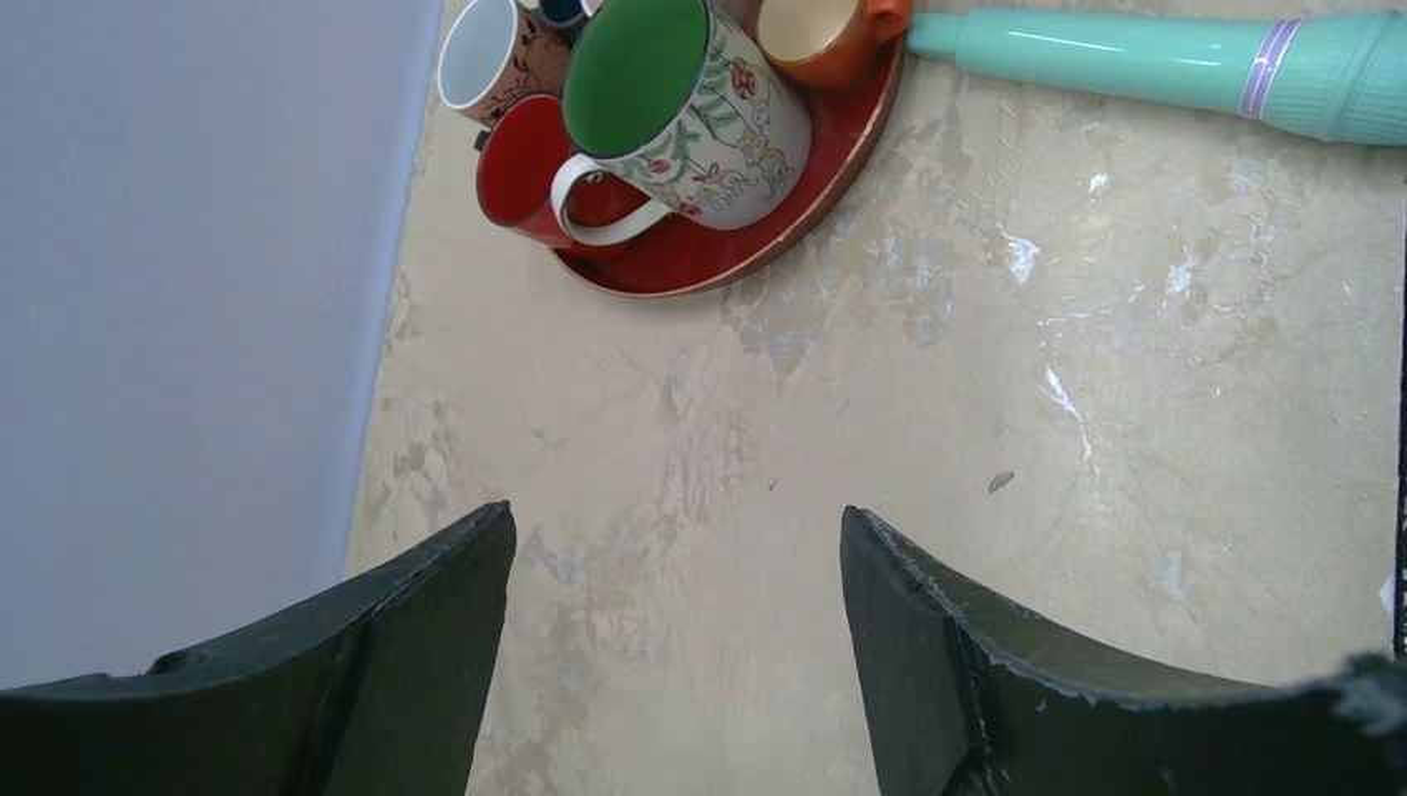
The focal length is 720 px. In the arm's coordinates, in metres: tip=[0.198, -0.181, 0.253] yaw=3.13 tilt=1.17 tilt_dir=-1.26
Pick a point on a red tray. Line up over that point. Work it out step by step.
Red tray: at (686, 257)
Spot straight below the gripper: (993, 545)
Offset right in the picture: about -0.176 m
Offset up in the picture: about 0.186 m
Picture right, in the arm's axes = (cos(yaw), sin(yaw)) = (cos(3.13), sin(3.13)) = (-1.000, 0.012)
Picture up, in the arm's axes = (-sin(yaw), cos(yaw)) = (-0.012, -1.000)
Move = offset right * picture right + offset up * picture up = -0.176 * (-1.000, 0.012) + 0.186 * (-0.012, -1.000) = (0.174, -0.188) m
Goal = tip + move = (0.198, -0.181) + (0.174, -0.188) = (0.372, -0.369) m
Distance to move = sqrt(0.174^2 + (-0.188)^2) = 0.256 m
Lined up to begin with (within 0.02 m)? 0.256 >= 0.02, so no
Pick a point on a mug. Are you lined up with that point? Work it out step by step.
Mug: at (686, 116)
Spot straight below the gripper: (993, 545)
Offset right in the picture: about -0.097 m
Offset up in the picture: about 0.203 m
Picture right, in the arm's axes = (cos(yaw), sin(yaw)) = (cos(3.13), sin(3.13)) = (-1.000, 0.012)
Picture up, in the arm's axes = (-sin(yaw), cos(yaw)) = (-0.012, -1.000)
Move = offset right * picture right + offset up * picture up = -0.097 * (-1.000, 0.012) + 0.203 * (-0.012, -1.000) = (0.095, -0.204) m
Goal = tip + move = (0.198, -0.181) + (0.095, -0.204) = (0.293, -0.385) m
Distance to move = sqrt(0.095^2 + (-0.204)^2) = 0.225 m
Lined up (within 0.02 m)? 0.225 >= 0.02, so no
